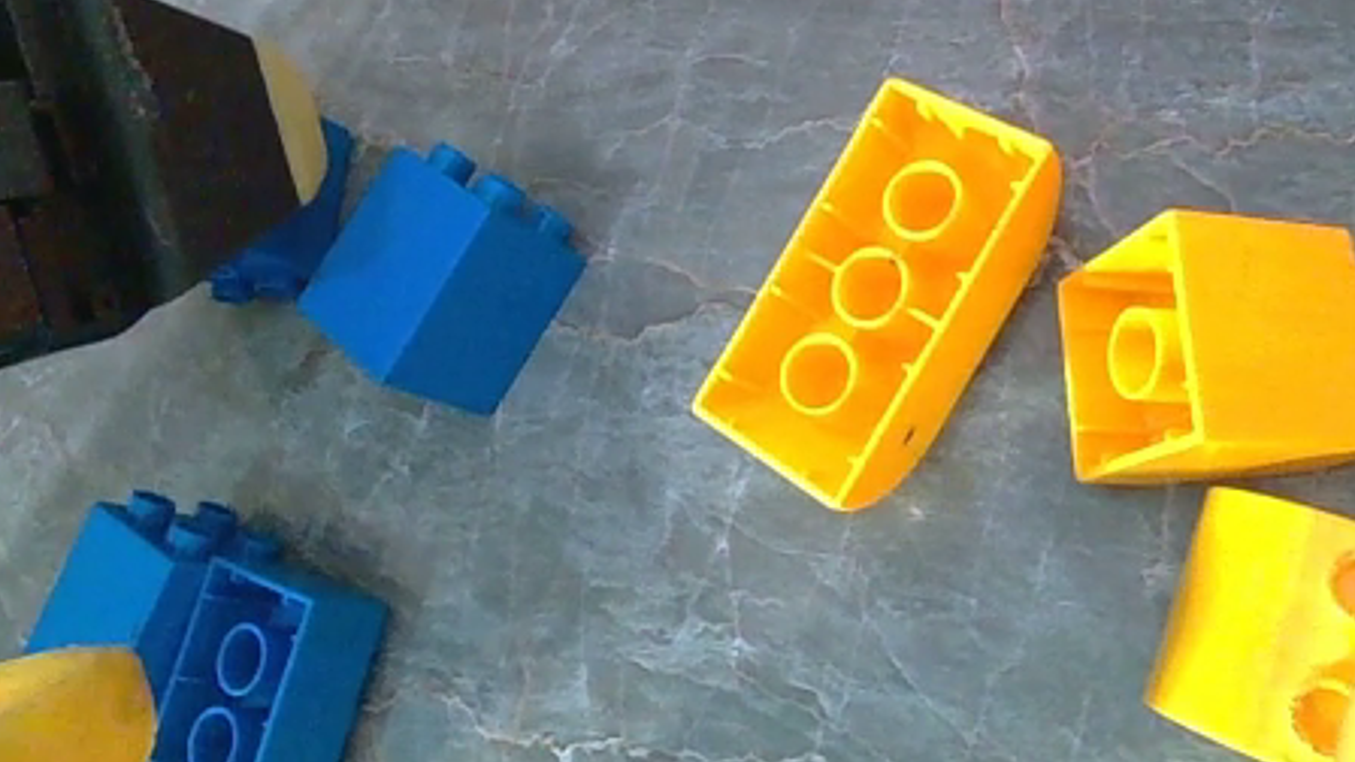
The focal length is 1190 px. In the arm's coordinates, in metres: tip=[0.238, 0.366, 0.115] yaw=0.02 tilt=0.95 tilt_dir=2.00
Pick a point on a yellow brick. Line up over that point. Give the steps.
Yellow brick: at (1292, 591)
Where the gripper would land: (1074, 722)
Offset right in the picture ≈ 0.033 m
Offset up in the picture ≈ 0.015 m
Picture right, in the arm's axes = (cos(yaw), sin(yaw)) = (cos(0.02), sin(0.02)) = (1.000, 0.020)
Picture up, in the arm's axes = (-sin(yaw), cos(yaw)) = (-0.020, 1.000)
Move = offset right × picture right + offset up × picture up = 0.033 × (1.000, 0.020) + 0.015 × (-0.020, 1.000) = (0.033, 0.016) m
New position = tip + move = (0.238, 0.366) + (0.033, 0.016) = (0.271, 0.382) m
Distance to move = √(0.033² + 0.016²) = 0.037 m
Lined up already (within 0.02 m)? 0.037 ≥ 0.02, so no
